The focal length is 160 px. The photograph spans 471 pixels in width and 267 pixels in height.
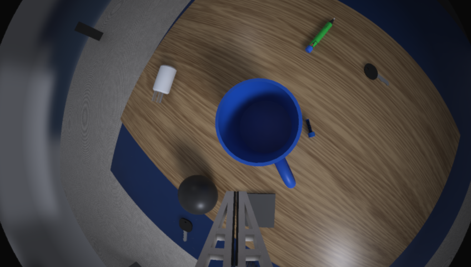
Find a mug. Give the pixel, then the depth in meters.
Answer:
(260, 124), 0.204 meters

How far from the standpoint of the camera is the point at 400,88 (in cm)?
14.2

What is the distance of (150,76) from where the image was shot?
0.881 feet

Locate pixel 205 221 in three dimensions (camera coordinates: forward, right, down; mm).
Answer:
(231, -51, 148)

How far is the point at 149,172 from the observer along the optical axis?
266 millimetres

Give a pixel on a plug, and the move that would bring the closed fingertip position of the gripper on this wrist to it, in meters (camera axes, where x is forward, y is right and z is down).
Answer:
(163,82), offset (0.137, -0.117, -0.120)

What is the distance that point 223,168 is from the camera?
0.22 meters

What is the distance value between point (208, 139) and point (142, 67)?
57.95 inches

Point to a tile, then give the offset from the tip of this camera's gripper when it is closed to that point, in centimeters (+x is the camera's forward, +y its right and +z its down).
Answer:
(262, 208), offset (11.2, 3.8, 7.0)

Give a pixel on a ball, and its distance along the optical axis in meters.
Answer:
[198, 194], 0.176 meters

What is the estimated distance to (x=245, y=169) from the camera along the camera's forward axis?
0.697 ft

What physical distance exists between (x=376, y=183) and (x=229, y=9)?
37.8cm

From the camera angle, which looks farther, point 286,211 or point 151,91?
point 151,91

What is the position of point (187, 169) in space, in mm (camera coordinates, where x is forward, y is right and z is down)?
(239, -77, 57)

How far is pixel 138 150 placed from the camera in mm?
276

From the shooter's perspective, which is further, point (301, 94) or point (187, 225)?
point (187, 225)

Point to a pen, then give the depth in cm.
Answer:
[319, 36], 17.5 cm

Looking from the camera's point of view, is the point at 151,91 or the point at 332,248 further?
the point at 151,91

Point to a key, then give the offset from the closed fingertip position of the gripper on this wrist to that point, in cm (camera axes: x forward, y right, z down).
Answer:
(185,227), offset (15.0, -9.1, 13.3)

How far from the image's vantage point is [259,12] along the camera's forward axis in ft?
0.69

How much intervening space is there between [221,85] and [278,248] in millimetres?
270

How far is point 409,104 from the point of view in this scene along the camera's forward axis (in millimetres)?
137

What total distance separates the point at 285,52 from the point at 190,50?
162mm
